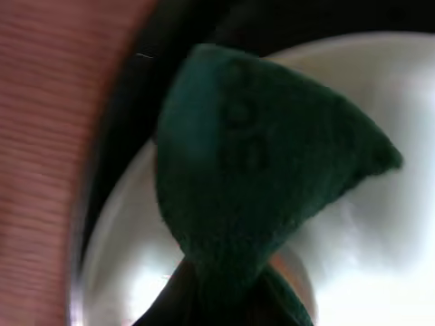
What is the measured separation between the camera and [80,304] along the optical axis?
0.352 feet

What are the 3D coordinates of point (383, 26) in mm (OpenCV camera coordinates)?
(57, -47, 99)

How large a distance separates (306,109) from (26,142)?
9.6cm

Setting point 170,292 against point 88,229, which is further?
point 88,229

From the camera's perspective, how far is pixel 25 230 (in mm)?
108

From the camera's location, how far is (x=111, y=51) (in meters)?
0.100

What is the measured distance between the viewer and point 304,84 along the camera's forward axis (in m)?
0.078

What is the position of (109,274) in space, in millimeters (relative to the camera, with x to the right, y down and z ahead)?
(-40, 41, 108)

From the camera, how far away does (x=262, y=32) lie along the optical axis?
9.9cm

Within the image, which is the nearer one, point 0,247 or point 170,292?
point 170,292

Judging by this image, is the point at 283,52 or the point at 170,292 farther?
the point at 283,52

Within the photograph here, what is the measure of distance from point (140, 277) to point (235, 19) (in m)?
0.098

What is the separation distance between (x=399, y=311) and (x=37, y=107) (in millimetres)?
160

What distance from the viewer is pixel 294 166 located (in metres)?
0.075

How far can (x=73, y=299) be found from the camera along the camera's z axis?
0.354 feet

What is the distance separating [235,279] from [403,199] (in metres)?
0.082

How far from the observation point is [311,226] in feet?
0.375
